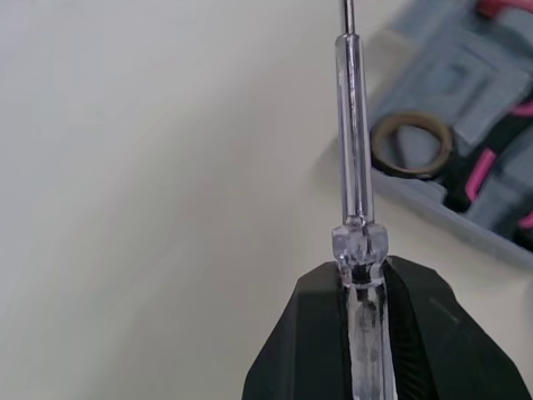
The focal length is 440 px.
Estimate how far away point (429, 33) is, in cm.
25.8
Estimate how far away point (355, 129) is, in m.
0.103
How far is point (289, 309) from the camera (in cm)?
7.9
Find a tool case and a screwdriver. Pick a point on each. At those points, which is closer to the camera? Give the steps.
Tool case: at (449, 62), depth ≈ 24.9 cm
Screwdriver: at (358, 239), depth ≈ 9.7 cm
Depths: 9.7 < 24.9
Answer: screwdriver
